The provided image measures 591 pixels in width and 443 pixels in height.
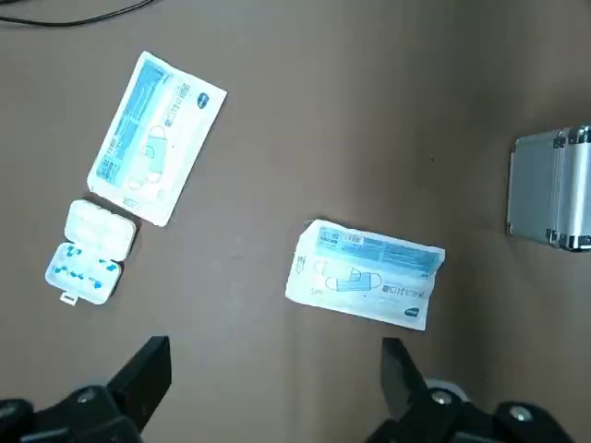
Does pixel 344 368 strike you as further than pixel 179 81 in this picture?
Yes

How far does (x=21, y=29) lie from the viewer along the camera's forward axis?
57.1 centimetres

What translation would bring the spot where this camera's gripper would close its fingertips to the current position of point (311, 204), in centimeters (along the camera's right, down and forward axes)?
(3.2, -8.7, 43.8)

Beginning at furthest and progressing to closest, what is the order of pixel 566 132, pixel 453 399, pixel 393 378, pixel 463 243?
1. pixel 463 243
2. pixel 566 132
3. pixel 393 378
4. pixel 453 399

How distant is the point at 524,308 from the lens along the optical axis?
611 mm

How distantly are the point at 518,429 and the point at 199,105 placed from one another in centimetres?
58.6

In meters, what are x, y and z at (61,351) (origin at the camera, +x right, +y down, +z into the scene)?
(-0.419, 0.222, 0.631)

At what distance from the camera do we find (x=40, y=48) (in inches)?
22.57

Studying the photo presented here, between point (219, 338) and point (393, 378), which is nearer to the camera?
point (393, 378)

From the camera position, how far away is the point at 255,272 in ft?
2.000

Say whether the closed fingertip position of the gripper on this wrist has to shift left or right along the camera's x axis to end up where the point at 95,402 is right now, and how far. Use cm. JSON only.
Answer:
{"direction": "left", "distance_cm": 4.5}

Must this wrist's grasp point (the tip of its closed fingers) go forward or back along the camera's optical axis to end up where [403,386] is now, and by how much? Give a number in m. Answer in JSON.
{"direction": "back", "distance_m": 0.049}

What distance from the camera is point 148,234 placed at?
23.81 inches

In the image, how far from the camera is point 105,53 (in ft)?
1.878

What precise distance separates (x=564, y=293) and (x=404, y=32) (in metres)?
0.511

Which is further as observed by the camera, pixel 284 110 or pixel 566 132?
pixel 284 110

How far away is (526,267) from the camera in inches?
23.71

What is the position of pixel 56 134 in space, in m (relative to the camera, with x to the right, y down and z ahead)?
(-0.398, -0.153, 0.588)

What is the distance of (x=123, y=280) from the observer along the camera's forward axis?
61.5 centimetres

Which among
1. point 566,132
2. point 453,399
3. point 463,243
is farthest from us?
point 463,243

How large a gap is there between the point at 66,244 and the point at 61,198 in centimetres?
7.7

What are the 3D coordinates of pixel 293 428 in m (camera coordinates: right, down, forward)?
(-0.007, 0.364, 0.641)

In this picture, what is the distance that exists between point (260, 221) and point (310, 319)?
190mm

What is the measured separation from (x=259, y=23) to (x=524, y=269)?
1.951 feet

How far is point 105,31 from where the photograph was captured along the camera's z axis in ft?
1.867

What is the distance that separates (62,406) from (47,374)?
70.0cm

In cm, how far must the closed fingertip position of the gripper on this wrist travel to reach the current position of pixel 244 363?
51.6
